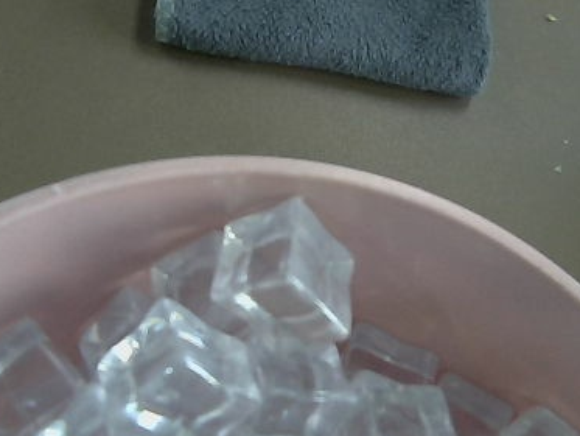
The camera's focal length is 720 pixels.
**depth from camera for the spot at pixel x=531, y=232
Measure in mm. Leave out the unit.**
266

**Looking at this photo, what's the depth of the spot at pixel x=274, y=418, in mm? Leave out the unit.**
155

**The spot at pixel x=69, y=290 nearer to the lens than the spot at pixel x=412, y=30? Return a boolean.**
True

